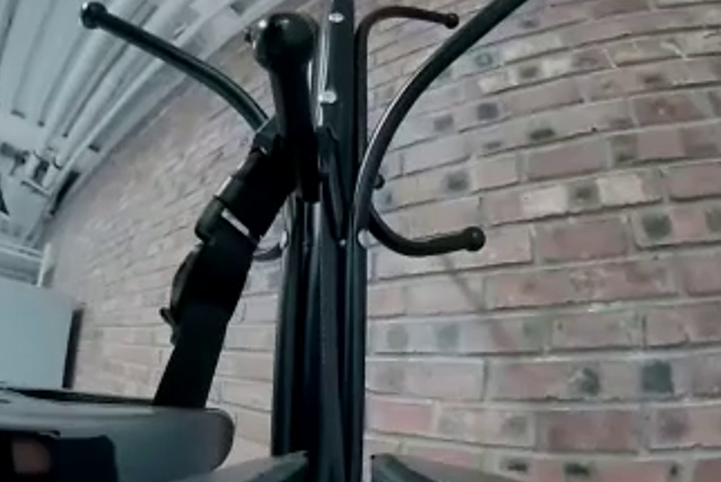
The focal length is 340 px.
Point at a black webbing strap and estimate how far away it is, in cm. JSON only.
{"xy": [209, 281], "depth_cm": 14.1}
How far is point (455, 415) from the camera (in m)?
0.415
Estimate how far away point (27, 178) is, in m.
2.170
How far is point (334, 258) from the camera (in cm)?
18.6
